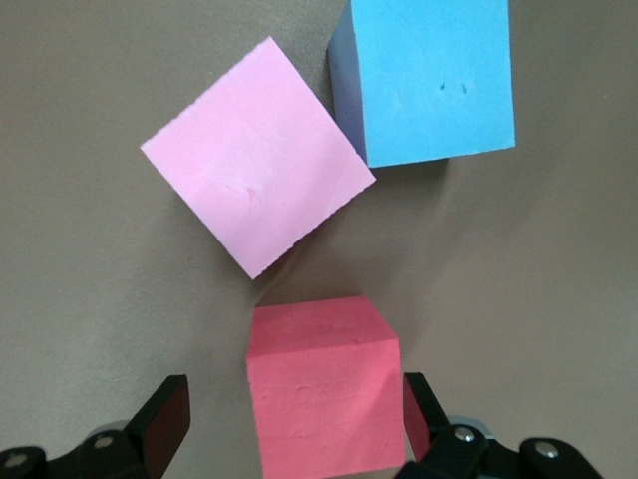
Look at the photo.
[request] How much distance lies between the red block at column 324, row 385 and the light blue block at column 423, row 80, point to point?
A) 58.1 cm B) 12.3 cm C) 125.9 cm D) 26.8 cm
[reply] B
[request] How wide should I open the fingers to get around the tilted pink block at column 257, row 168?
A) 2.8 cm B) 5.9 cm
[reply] B
